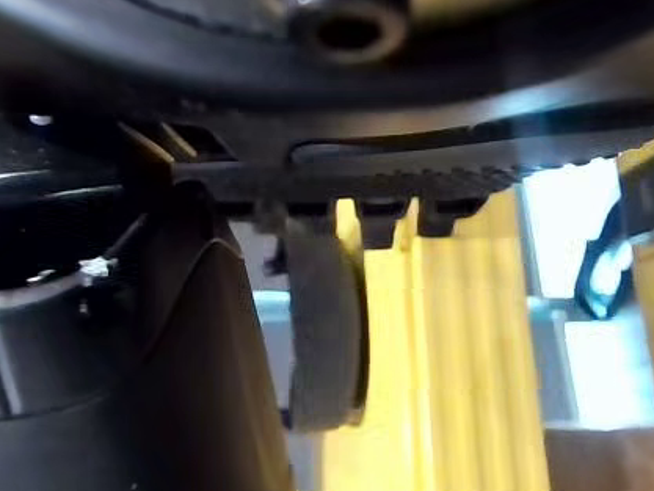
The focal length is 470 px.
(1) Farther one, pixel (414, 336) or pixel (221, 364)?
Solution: Pixel (414, 336).
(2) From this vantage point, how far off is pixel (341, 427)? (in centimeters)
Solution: About 23.4 centimetres.
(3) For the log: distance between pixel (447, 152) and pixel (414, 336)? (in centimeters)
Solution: About 10.1 centimetres.
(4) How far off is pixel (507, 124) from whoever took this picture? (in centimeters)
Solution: About 6.8 centimetres.
